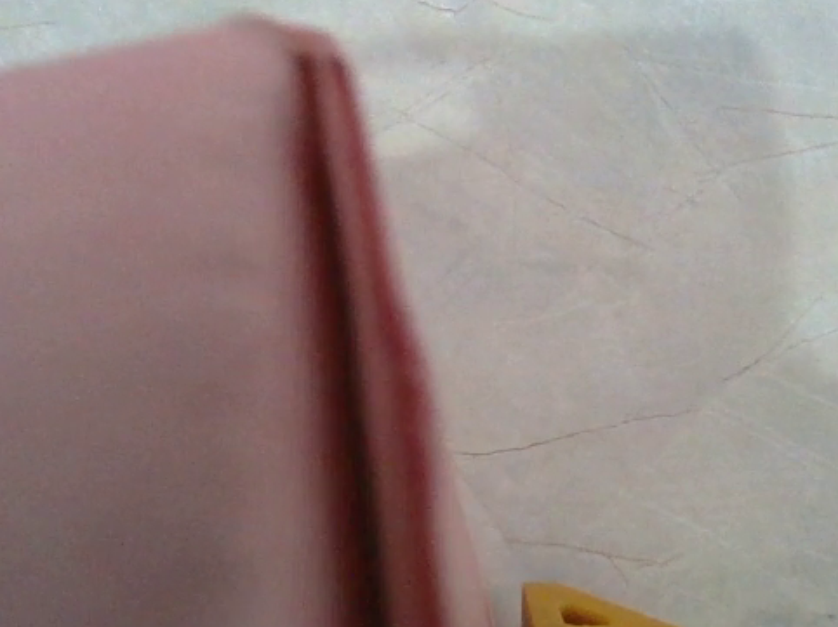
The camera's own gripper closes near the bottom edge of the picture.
What's the left-right and up-down distance between where the gripper is pointing and the paper box located at (115, 435), in millimetres? Roughly is fine.
Roughly 66 millimetres left and 7 millimetres up.
how far do the fingers have to go forward to get to the paper box located at (115, 435)
I need it in millimetres. Roughly is fine.
Estimated 37 millimetres.
